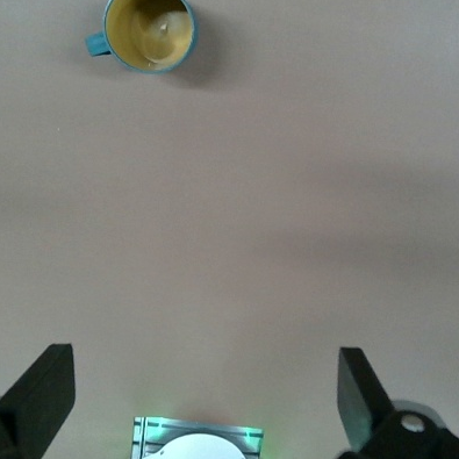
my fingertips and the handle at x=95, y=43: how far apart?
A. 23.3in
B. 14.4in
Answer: B
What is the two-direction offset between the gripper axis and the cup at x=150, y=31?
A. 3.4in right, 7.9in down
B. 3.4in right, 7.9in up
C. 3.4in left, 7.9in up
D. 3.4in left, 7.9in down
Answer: C
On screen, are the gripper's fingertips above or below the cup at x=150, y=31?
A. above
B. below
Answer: B
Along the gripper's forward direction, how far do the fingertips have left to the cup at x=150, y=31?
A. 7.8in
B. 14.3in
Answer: B
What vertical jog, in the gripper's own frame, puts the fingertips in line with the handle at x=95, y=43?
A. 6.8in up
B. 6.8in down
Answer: A
